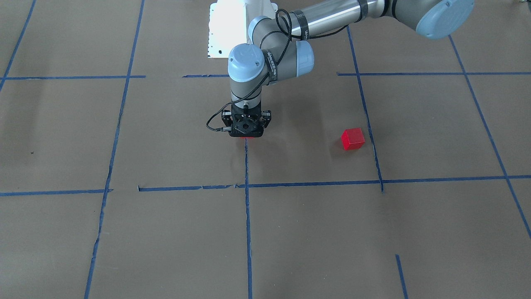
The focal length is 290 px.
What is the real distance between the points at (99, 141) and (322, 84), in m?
0.747
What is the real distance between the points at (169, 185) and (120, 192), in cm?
13.7
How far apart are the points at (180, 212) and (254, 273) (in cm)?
26.1
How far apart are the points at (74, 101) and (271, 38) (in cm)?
68.9
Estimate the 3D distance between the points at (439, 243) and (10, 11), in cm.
165.2
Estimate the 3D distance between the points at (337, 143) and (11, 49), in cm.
116.4
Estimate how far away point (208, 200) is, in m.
0.812
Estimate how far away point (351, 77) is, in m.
1.014
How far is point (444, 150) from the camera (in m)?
0.914
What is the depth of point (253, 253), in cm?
75.8
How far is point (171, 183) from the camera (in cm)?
82.9
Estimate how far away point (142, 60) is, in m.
1.008
